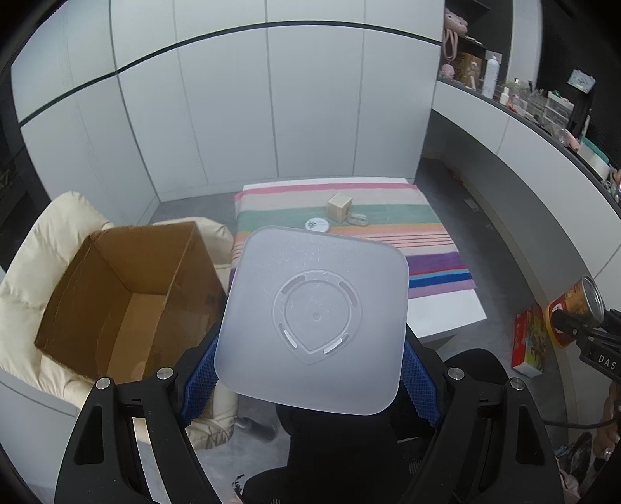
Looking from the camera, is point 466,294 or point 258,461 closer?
point 466,294

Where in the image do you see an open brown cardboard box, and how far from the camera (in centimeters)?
(128, 295), 48.4 centimeters

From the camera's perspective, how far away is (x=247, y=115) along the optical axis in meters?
1.08

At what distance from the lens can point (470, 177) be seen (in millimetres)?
1495

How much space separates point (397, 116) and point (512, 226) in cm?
100.9

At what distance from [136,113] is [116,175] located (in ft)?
1.30

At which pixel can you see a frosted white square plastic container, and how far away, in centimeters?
(314, 322), 9.7 centimeters

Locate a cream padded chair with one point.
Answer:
(35, 268)

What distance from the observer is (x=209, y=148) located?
1211mm

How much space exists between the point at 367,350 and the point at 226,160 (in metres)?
1.46

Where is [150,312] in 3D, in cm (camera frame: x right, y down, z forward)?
(-37.7, 11.8, 46.9)

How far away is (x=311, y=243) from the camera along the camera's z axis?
0.357 feet

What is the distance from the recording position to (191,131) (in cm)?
110.5

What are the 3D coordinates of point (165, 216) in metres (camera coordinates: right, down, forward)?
(-0.949, -0.304, 1.357)

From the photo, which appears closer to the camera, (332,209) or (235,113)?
(332,209)

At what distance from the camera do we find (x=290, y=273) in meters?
0.10

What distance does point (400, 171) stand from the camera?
55.35 inches

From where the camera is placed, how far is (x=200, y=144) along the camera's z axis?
46.45 inches

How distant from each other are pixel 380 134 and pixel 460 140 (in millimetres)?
958

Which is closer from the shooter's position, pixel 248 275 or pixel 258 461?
pixel 248 275
